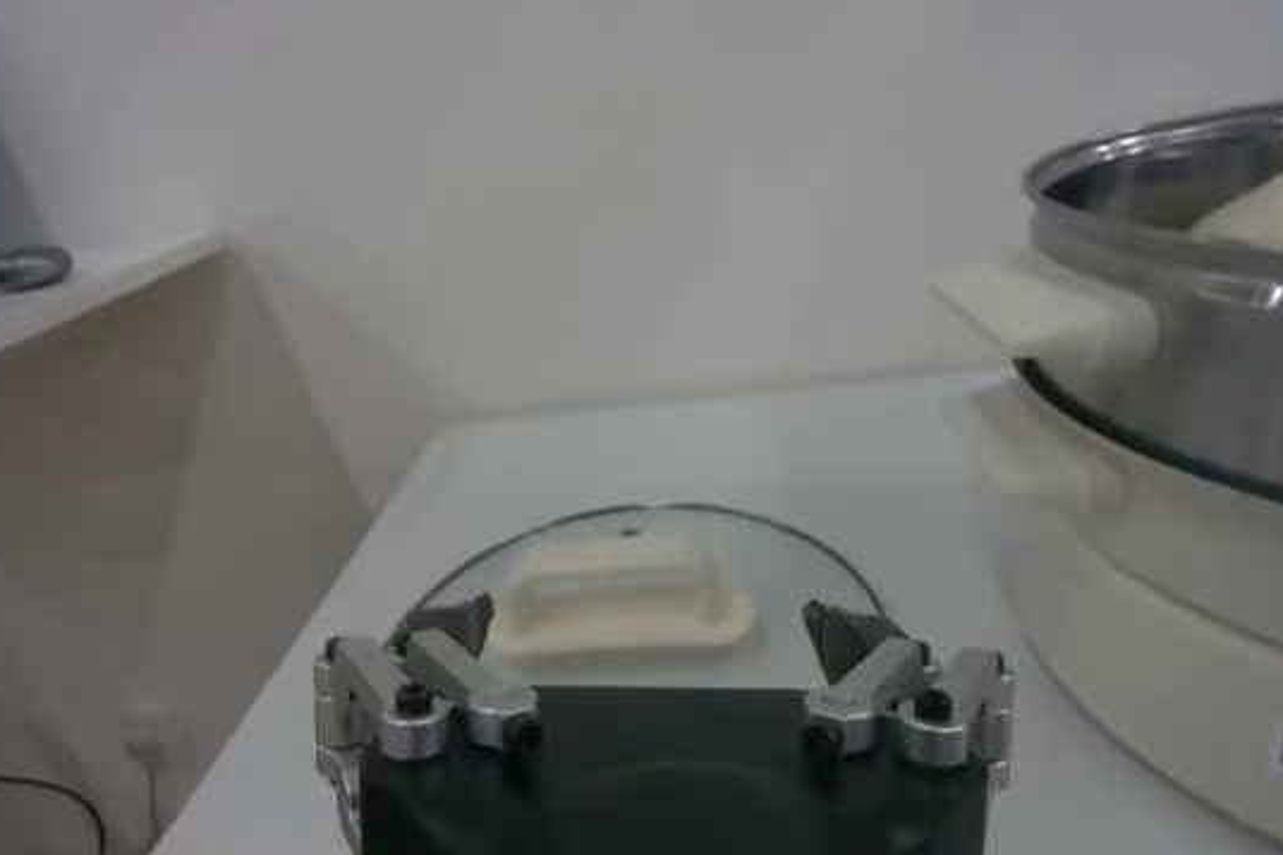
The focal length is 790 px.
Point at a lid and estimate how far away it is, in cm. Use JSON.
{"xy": [652, 595], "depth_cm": 39.4}
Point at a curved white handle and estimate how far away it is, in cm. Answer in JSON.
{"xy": [1056, 317], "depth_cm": 25.5}
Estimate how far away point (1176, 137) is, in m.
0.373
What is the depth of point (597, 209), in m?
0.658
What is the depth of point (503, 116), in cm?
63.6
